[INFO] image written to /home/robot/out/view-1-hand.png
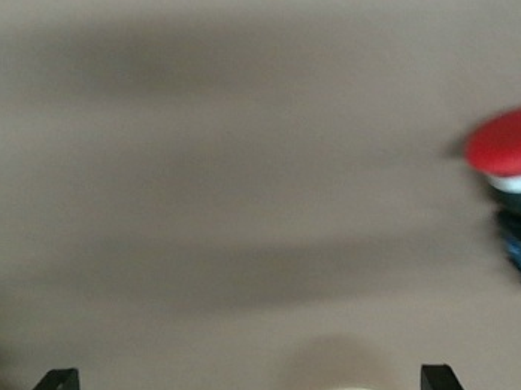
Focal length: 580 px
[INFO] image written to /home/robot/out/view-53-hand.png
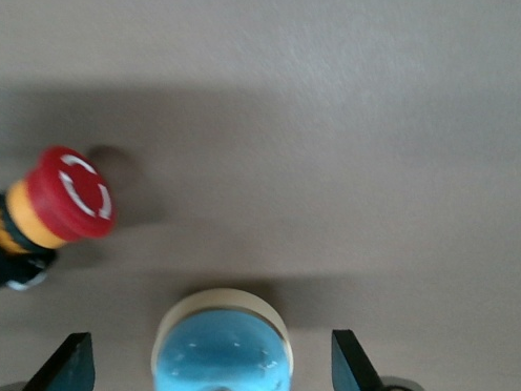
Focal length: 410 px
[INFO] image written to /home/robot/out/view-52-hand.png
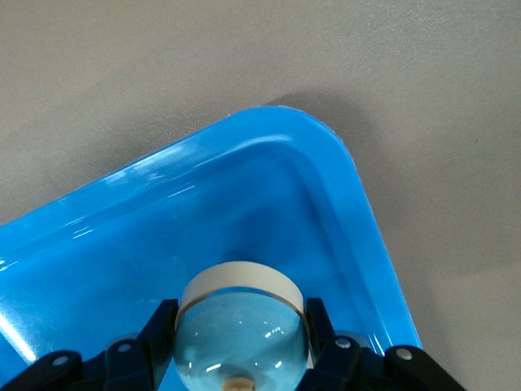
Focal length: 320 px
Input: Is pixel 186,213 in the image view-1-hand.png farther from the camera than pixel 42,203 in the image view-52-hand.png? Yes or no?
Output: yes
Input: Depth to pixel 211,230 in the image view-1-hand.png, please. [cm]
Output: about 24.2 cm
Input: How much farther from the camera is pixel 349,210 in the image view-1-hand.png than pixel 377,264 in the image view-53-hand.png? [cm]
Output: 4.8 cm
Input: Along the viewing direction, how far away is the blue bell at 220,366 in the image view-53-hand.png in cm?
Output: about 15.5 cm
